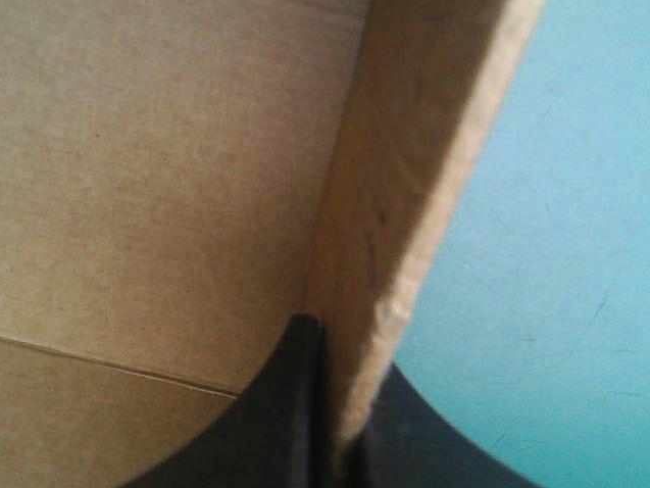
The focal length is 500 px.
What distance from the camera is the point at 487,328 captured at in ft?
0.81

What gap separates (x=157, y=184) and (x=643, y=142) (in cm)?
22.5

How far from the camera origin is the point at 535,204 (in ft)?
0.79

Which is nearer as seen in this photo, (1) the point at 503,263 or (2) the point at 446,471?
(2) the point at 446,471

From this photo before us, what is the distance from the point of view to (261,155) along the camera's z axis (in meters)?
0.23

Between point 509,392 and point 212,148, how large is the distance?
0.18m

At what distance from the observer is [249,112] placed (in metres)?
0.23

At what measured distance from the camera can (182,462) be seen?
0.215 ft

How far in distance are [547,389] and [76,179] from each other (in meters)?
0.25

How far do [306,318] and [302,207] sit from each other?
11.8 centimetres

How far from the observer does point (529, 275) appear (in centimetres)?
24.4

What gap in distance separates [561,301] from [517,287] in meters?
0.02

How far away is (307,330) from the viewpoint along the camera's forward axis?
0.359ft

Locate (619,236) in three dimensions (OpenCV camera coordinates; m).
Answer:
(0.139, -0.004, 0.240)

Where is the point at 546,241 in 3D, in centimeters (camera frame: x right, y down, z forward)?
(10.5, -0.1, 24.1)

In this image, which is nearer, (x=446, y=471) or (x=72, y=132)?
(x=446, y=471)

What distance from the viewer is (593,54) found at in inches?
9.01

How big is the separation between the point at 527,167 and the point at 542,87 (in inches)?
1.47

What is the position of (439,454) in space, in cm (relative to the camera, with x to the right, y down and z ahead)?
(1.5, 2.8, 6.9)

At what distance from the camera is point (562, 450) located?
255mm
